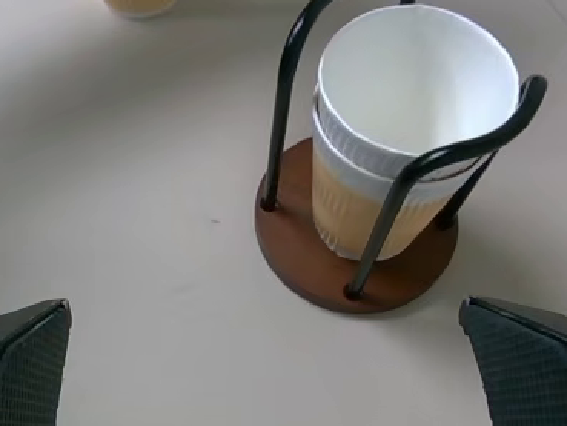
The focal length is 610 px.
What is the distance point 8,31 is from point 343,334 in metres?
0.282

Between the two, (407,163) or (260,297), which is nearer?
(407,163)

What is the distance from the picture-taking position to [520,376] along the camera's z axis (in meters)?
0.090

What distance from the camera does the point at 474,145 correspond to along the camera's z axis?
0.654ft

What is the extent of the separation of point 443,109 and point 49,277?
20.8 cm

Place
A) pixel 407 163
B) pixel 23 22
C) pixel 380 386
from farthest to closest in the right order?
pixel 23 22 > pixel 380 386 > pixel 407 163

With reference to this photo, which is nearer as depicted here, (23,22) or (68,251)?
(68,251)

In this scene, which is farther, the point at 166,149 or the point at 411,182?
the point at 166,149

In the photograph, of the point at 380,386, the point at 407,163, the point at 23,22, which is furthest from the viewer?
the point at 23,22

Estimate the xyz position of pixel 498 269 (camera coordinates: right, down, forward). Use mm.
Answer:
(110, 30, 326)

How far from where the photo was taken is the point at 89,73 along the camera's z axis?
368 mm

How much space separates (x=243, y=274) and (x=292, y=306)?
1.20 inches

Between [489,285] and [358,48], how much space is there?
0.152 m

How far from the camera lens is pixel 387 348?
0.304 m

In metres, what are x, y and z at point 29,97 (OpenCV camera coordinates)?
(-0.154, -0.071, 0.357)

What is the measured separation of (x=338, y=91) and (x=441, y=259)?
0.128 meters

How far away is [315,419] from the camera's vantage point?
0.286 metres

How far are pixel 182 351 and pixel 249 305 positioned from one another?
4.2 centimetres

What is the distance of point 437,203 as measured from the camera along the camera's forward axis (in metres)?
0.252

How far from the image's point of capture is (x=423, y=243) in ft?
1.056

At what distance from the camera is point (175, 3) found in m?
0.398

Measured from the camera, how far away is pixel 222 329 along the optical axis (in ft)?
0.991

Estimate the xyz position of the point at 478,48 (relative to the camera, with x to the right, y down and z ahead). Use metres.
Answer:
(0.070, -0.059, 0.233)
